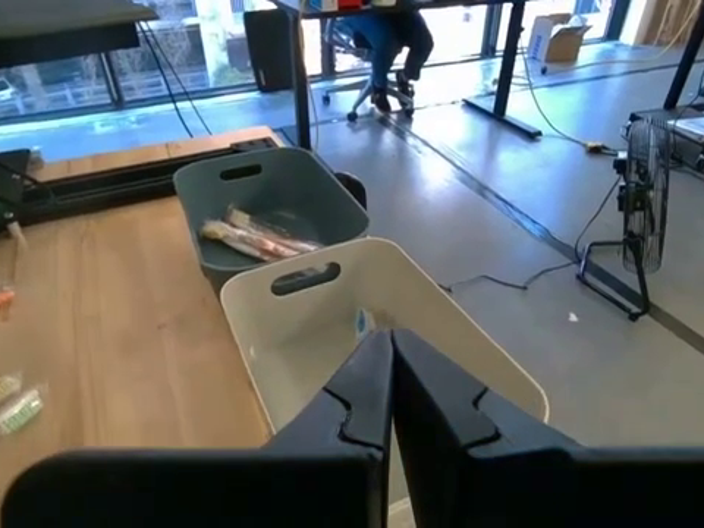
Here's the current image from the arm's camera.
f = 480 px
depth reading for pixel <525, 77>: 3.78 m
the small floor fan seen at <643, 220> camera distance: 1.57 m
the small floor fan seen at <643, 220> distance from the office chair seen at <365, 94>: 2.06 m
